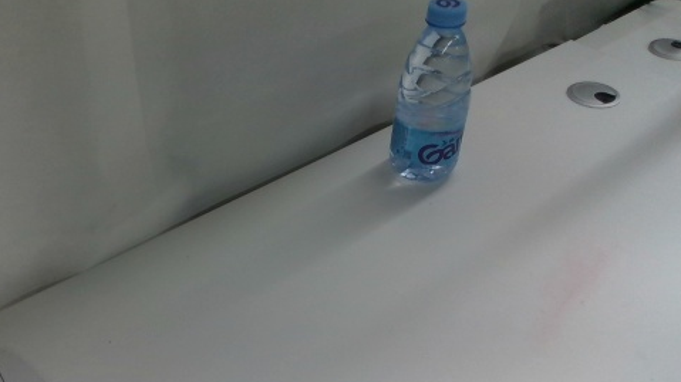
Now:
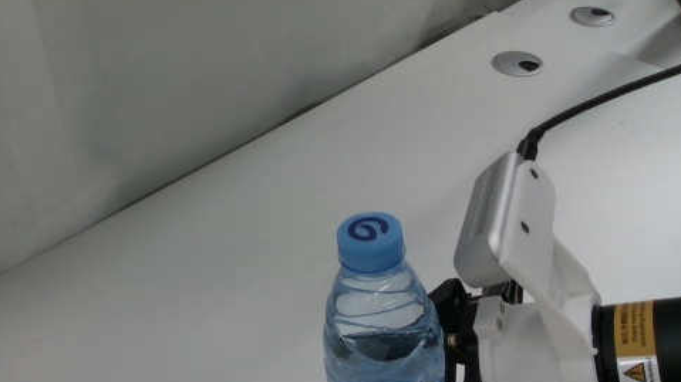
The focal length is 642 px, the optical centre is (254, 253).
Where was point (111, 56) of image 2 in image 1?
[196, 72]
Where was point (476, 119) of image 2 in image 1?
[549, 149]
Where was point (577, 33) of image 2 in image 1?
[656, 66]
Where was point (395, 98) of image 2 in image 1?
[466, 123]
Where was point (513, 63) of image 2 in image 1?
[589, 94]
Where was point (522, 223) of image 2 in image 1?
moved
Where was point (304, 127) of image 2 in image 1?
[373, 147]
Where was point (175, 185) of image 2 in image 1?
[243, 198]
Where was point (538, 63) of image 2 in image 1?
[614, 95]
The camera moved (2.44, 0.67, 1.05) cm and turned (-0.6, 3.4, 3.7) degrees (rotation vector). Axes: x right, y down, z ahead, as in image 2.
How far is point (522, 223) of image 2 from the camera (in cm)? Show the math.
In image 1: it moved, so can't triangulate
Depth by eye ~ 25.0 cm
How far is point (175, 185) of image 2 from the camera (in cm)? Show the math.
In image 1: (243, 198)
Lens distortion: small
Corrected for the turn = (243, 198) rotated by (0.6, -3.4, -3.7) degrees = (201, 193)
Disparity in x = 201 - 175 = 26 px
Pixels from centre = 201 - 254 = -53 px
Depth = (focal length * move right - pixels from centre * move ahead) / disparity = (642 * 2.44 - (-53) * 1.05) / 26 = (1566.48 - (-55.65)) / 26 = 1622.13 / 26 = 62.4 cm
